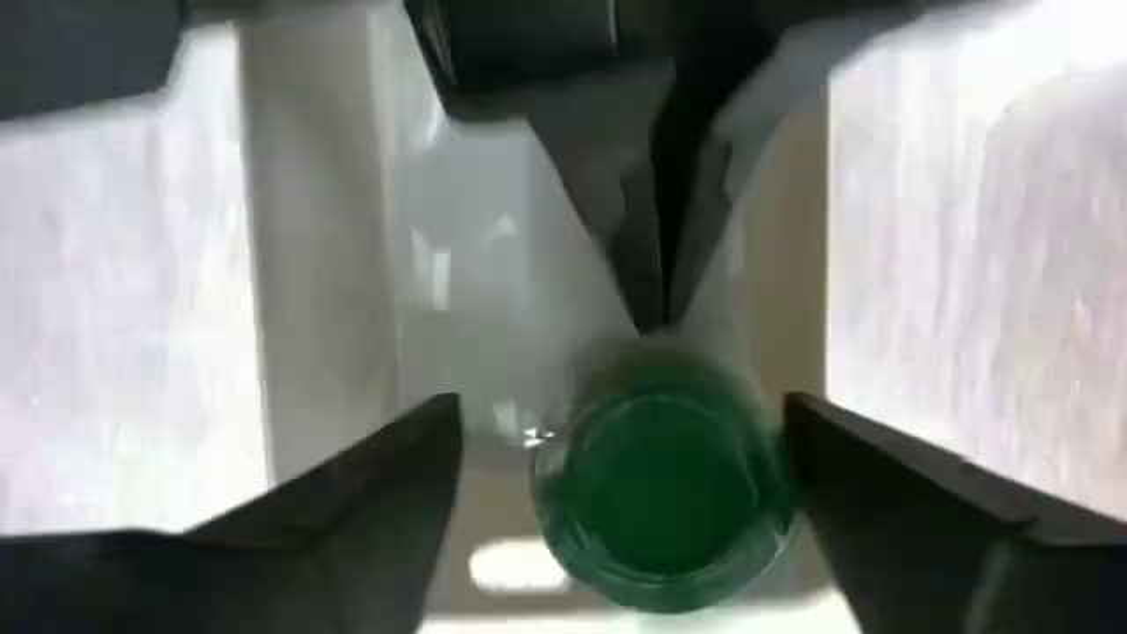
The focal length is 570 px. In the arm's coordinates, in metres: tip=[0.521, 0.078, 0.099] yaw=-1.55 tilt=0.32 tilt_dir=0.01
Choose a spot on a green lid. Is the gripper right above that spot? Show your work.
Green lid: at (661, 485)
Where the gripper would land: (621, 416)
Error right in the image ≈ 0.007 m
Error up in the image ≈ -0.012 m
Image right, in the arm's axes = (cos(yaw), sin(yaw)) = (cos(-1.55), sin(-1.55)) = (0.021, -1.000)
Image up, in the arm's axes = (-sin(yaw), cos(yaw)) = (1.000, 0.021)
Move = error right × image right + error up × image up = 0.007 × (0.021, -1.000) + (-0.012) × (1.000, 0.021) = (-0.012, -0.007) m
Goal = tip + move = (0.521, 0.078) + (-0.012, -0.007) = (0.509, 0.071) m
Length of the move = √((-0.012)² + (-0.007)²) = 0.014 m
Lined up (within 0.02 m)? 0.014 < 0.02, so yes
